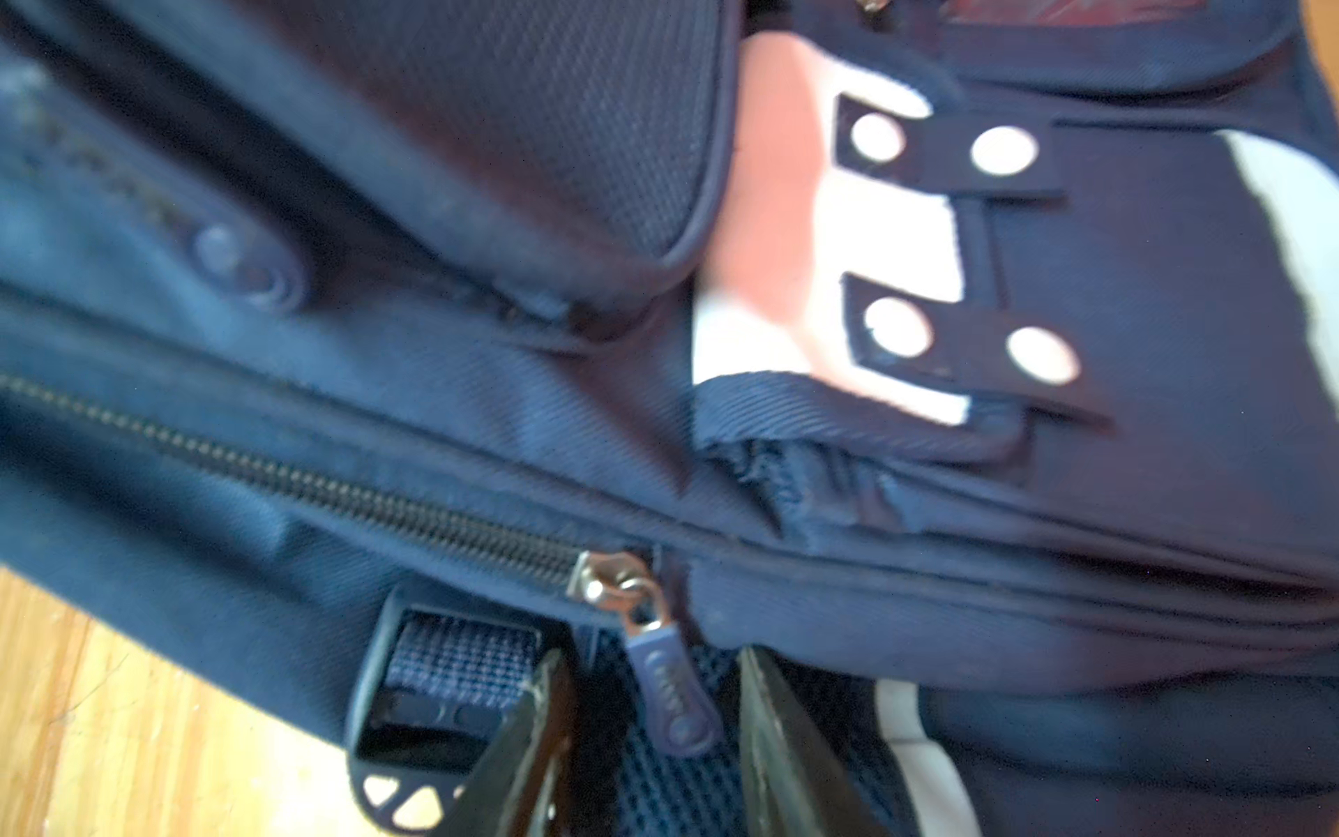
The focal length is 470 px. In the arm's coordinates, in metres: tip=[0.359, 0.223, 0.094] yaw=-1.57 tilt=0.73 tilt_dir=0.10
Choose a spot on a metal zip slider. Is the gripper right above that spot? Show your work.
Metal zip slider: pixel (616, 585)
Where the gripper would land: (648, 670)
Error right in the picture: about -0.003 m
Error up in the picture: about 0.017 m
Picture right, in the arm's axes = (cos(yaw), sin(yaw)) = (cos(-1.57), sin(-1.57)) = (0.001, -1.000)
Picture up, in the arm's axes = (-sin(yaw), cos(yaw)) = (1.000, 0.001)
Move = error right * picture right + error up * picture up = -0.003 * (0.001, -1.000) + 0.017 * (1.000, 0.001) = (0.017, 0.003) m
Target = tip + move = (0.359, 0.223) + (0.017, 0.003) = (0.376, 0.226) m
Distance to move = sqrt(0.017^2 + 0.003^2) = 0.017 m
Lined up (within 0.02 m)? 0.017 < 0.02, so yes
